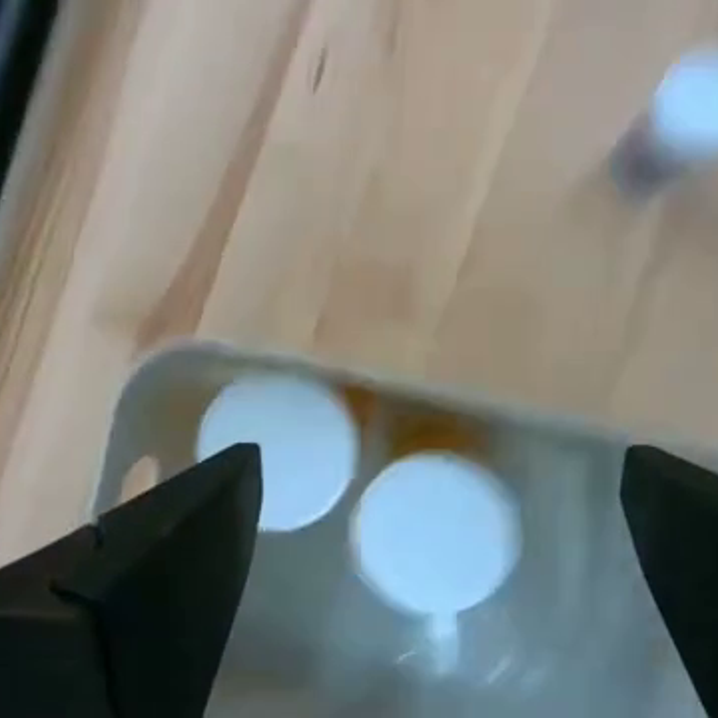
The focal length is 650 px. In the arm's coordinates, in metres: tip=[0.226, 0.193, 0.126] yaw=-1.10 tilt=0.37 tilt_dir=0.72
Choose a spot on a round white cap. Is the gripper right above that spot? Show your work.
Round white cap: pixel (435, 529)
Spot straight below the gripper: (459, 417)
Offset right in the image ≈ -0.006 m
Offset up in the image ≈ -0.028 m
Image right, in the arm's axes = (cos(yaw), sin(yaw)) = (cos(-1.10), sin(-1.10)) = (0.454, -0.891)
Image up, in the arm's axes = (-sin(yaw), cos(yaw)) = (0.891, 0.454)
Move = offset right × image right + offset up × image up = -0.006 × (0.454, -0.891) + (-0.028) × (0.891, 0.454) = (-0.028, -0.007) m
New position = tip + move = (0.226, 0.193) + (-0.028, -0.007) = (0.198, 0.186) m
Length of the move = √((-0.028)² + (-0.007)²) = 0.029 m
Lined up (within 0.02 m)? 0.029 ≥ 0.02, so no
